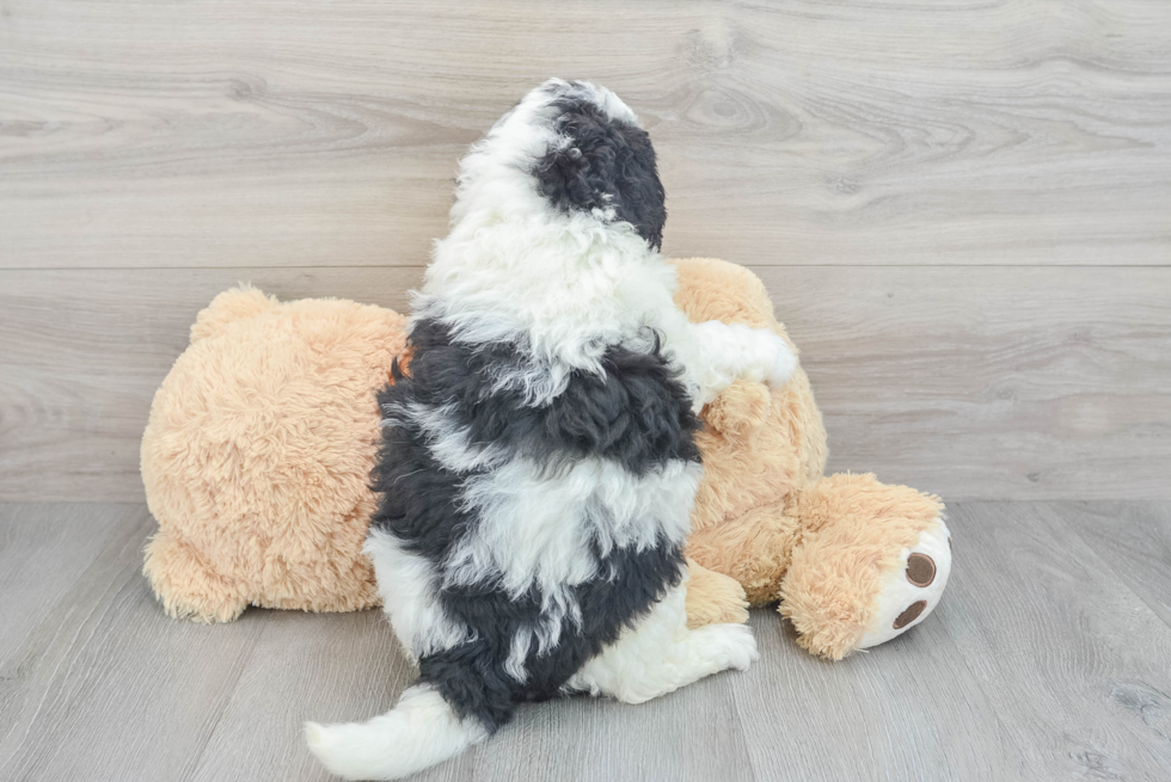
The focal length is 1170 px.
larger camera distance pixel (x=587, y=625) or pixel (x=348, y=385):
Pixel (x=348, y=385)
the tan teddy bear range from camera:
771mm
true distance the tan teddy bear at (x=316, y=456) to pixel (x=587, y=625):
225mm
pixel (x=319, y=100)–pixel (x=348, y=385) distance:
215mm
